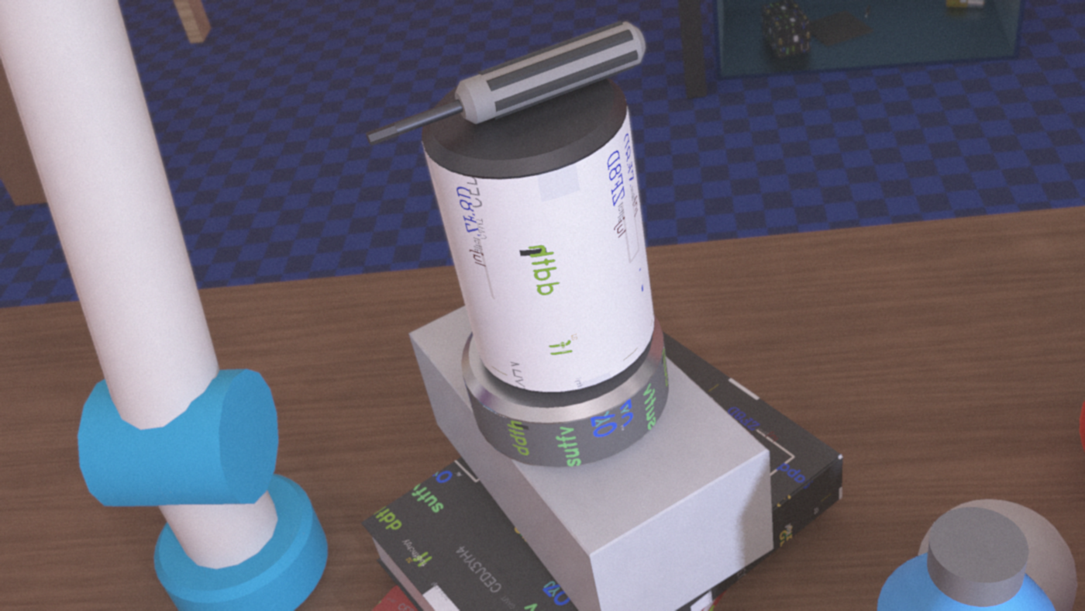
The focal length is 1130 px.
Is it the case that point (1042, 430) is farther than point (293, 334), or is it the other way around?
point (293, 334)

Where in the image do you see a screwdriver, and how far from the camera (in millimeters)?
(532, 78), 387 millimeters

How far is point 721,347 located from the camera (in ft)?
2.139

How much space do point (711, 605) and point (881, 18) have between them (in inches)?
79.76

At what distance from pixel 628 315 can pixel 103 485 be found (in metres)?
0.248

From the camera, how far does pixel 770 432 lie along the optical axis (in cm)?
54.3

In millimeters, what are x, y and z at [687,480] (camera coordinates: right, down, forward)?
(57, 69, 445)

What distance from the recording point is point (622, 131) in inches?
15.27

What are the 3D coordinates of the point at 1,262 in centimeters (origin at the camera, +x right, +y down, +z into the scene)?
(-103.3, -8.2, 214.9)

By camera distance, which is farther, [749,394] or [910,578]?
[749,394]

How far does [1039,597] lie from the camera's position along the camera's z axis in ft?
1.240

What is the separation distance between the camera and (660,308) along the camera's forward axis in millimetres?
687

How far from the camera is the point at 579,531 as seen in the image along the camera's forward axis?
0.434m

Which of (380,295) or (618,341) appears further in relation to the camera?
(380,295)

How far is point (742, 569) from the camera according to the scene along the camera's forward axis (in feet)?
1.695

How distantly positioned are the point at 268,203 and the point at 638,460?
71.34 inches

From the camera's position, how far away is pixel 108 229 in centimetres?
44.9

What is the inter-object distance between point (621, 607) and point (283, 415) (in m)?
0.289
